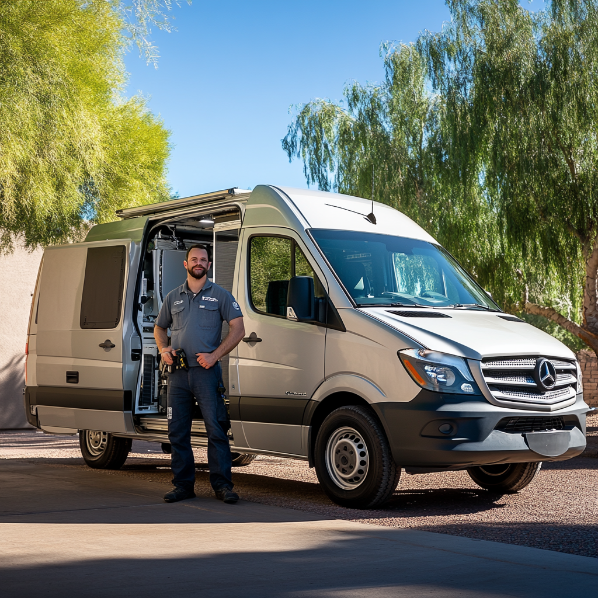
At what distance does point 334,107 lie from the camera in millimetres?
22234

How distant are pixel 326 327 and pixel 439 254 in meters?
1.85

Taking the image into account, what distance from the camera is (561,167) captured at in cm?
1603

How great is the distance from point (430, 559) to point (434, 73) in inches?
568

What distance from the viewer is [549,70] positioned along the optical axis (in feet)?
52.4

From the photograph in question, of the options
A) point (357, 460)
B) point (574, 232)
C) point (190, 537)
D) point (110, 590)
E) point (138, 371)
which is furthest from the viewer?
point (574, 232)

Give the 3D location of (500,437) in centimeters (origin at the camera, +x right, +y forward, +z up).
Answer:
(161, 698, -110)

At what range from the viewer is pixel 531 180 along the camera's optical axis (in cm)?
1614

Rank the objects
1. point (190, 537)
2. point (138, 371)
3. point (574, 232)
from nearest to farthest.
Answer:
point (190, 537) → point (138, 371) → point (574, 232)

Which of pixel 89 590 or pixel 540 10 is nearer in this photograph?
pixel 89 590

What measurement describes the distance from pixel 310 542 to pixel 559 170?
38.7ft

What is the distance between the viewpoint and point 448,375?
6.91 m

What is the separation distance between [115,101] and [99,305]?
882cm

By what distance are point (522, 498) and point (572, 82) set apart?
994 cm

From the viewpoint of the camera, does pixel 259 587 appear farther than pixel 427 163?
No

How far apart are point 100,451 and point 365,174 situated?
1169 cm

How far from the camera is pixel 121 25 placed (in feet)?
50.0

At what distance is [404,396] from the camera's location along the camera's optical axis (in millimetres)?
6992

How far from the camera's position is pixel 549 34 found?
53.2ft

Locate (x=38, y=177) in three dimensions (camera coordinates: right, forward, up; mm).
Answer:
(-3922, 13195, 1827)

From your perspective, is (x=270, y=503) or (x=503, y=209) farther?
(x=503, y=209)

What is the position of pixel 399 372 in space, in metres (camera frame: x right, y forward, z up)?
(0.81, 7.02, -0.59)

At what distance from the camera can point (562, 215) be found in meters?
16.1
